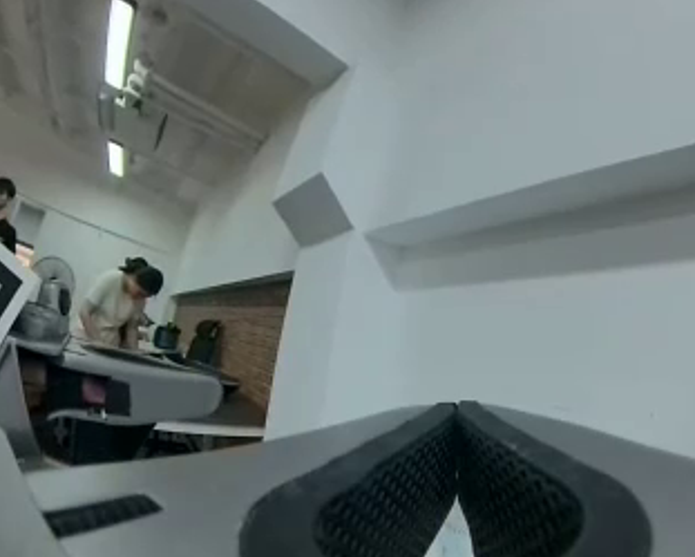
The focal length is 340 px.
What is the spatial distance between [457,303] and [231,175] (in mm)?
3887

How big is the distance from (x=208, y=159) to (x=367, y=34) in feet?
12.418

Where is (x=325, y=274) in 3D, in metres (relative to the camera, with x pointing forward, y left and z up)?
(1.170, 0.076, 0.015)

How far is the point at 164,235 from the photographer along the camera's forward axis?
20.414ft

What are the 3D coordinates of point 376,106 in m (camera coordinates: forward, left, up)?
(1.162, -0.082, 0.634)

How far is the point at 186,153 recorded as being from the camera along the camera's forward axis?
14.616 feet

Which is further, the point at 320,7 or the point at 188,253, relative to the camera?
the point at 188,253

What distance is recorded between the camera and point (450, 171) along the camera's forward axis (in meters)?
0.816

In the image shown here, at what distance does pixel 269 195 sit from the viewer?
2.366 metres

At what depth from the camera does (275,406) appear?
4.042 ft

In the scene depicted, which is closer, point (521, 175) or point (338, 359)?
point (521, 175)

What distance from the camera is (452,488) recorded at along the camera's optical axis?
10.7 centimetres

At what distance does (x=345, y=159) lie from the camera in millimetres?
1078

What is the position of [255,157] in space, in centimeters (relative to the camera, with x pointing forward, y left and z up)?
(323.8, 92.1, 113.3)

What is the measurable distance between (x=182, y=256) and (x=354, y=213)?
572.8 cm

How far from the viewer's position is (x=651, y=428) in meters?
0.426

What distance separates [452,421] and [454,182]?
77.7cm

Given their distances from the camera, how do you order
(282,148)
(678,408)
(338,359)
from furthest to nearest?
(282,148), (338,359), (678,408)

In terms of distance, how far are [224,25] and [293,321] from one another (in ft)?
3.842

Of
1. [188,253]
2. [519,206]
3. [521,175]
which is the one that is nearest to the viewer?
[521,175]

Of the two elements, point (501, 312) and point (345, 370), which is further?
point (345, 370)

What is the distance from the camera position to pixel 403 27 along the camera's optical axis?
1.385 m

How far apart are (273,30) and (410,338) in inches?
48.26
